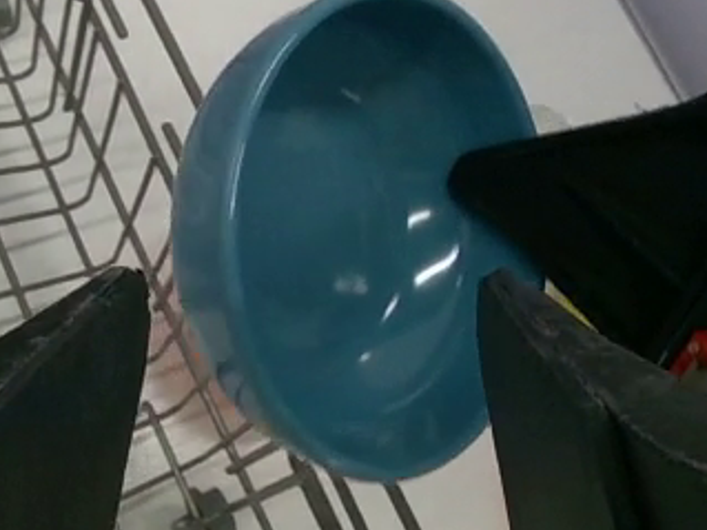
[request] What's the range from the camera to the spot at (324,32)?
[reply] 20.1cm
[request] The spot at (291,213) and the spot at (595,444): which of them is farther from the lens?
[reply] the spot at (291,213)
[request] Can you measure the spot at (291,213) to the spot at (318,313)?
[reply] 2.7cm
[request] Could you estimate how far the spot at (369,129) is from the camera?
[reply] 23.5cm
